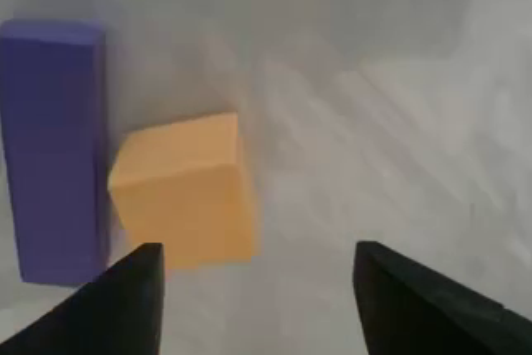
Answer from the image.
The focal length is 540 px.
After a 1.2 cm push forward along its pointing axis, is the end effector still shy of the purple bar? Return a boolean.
True
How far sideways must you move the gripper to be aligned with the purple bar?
Left 5.3 cm.
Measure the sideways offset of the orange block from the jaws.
Left 1.9 cm.
